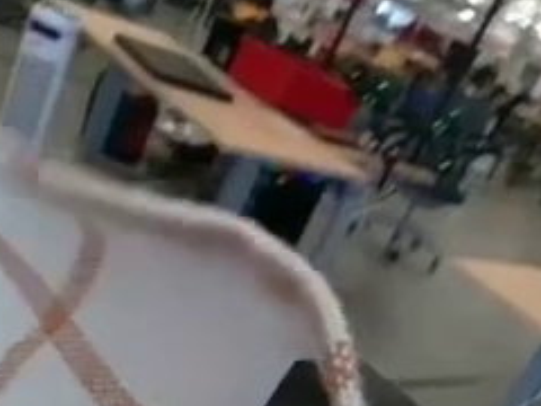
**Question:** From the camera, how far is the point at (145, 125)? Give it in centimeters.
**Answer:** 421.2 centimeters

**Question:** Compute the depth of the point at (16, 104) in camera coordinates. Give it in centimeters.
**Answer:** 252.3 centimeters

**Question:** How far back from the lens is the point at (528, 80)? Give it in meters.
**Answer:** 4.815 meters

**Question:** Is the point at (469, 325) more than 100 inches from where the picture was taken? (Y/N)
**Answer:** Y

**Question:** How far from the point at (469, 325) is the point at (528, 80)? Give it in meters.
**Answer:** 1.744 meters

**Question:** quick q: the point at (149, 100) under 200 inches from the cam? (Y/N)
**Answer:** Y

